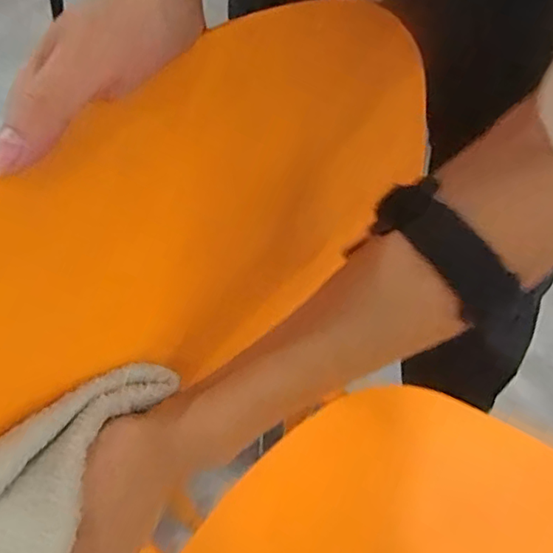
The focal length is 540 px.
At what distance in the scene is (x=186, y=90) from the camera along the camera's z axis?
0.815ft

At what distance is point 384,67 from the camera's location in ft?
1.042

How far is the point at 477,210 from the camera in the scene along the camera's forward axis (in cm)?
25.1

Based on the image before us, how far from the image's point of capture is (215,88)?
260 mm

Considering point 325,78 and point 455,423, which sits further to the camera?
point 455,423

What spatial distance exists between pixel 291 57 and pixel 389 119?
0.287 feet

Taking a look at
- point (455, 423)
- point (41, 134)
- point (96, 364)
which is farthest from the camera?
point (455, 423)

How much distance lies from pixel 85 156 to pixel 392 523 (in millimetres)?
453

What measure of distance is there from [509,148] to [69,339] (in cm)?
21.5

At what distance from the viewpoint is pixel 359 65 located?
307 mm

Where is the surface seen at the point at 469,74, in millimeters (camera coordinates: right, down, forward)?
(140, -148, 426)

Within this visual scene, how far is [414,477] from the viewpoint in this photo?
55.0cm

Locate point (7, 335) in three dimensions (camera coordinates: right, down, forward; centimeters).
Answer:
(-11.4, 2.5, 21.7)

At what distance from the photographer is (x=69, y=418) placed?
237 mm

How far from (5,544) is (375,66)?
0.972 feet

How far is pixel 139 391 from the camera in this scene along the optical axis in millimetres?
266

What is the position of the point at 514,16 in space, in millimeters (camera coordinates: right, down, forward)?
(161, -178, 401)

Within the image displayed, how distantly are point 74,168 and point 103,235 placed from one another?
37 mm

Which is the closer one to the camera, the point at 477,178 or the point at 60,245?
the point at 60,245

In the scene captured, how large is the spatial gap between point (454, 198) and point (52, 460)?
214 millimetres

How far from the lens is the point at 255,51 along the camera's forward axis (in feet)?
0.868

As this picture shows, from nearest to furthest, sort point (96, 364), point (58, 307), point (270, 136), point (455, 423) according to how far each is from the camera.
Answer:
point (58, 307)
point (96, 364)
point (270, 136)
point (455, 423)

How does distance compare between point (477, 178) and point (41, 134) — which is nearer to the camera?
point (41, 134)
